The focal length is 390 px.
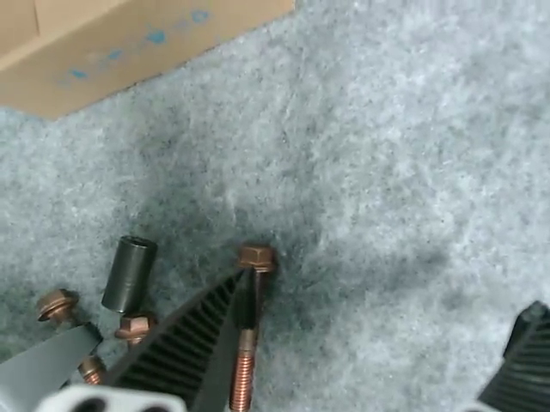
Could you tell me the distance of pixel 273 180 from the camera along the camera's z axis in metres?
0.173

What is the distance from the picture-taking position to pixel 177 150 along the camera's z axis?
0.630ft

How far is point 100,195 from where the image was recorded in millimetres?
205

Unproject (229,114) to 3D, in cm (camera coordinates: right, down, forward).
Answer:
(-2.6, -4.3, 18.4)

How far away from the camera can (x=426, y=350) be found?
15.0 cm

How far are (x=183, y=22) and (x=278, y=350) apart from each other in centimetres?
14.7

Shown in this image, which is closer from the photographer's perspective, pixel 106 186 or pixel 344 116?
pixel 344 116

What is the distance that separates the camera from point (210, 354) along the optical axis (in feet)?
0.298

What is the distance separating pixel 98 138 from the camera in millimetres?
209

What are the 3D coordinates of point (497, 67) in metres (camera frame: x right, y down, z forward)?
(0.080, -0.053, 0.147)

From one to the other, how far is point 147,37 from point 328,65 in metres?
0.080

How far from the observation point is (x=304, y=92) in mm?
171

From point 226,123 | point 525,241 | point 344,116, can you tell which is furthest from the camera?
point 226,123

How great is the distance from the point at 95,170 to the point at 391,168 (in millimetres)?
153

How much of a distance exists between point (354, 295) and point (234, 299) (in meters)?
0.066

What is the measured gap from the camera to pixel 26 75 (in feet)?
0.571

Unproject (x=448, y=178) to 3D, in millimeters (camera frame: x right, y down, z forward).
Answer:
(63, -11, 150)

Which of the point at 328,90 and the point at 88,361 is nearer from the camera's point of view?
the point at 328,90

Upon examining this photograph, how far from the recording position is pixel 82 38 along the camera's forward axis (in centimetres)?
16.0

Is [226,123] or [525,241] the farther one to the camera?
[226,123]

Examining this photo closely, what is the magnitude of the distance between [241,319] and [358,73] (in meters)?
0.111

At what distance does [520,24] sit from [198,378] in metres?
0.163

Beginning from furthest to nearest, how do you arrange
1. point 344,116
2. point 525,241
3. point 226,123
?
point 226,123
point 344,116
point 525,241
